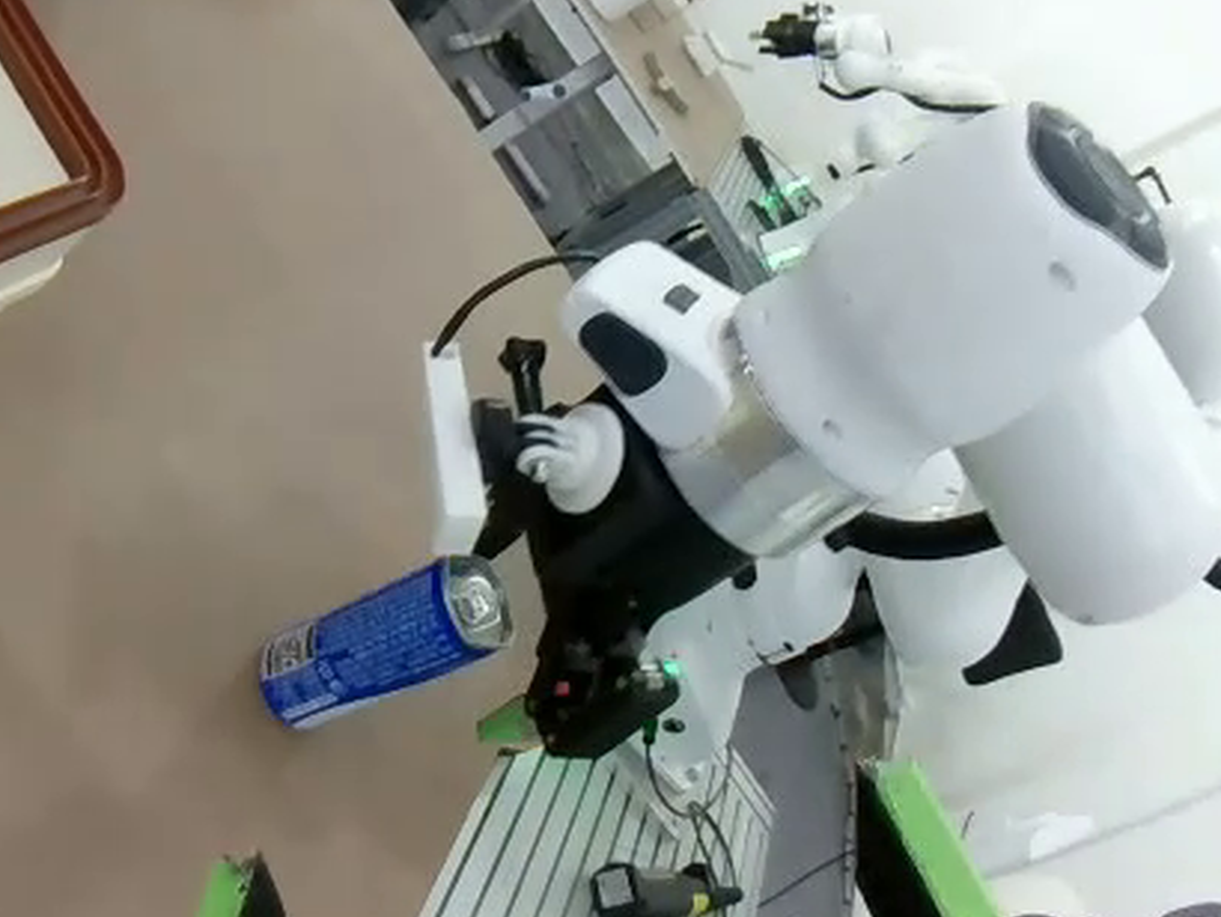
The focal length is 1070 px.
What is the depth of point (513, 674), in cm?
72.9
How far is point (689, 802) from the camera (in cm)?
106.1
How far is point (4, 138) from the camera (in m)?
0.29
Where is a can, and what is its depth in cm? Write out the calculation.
Location: (433, 623)
Edge pixels: (364, 600), (405, 690)
Size in pixels = √((405 − 364)² + (690 − 600)²) = 99 px
Actual size ≈ 4.4 cm
Depth = focal length × actual size ÷ size in pixels = 1070 × 4.4 ÷ 99 = 47.6 cm
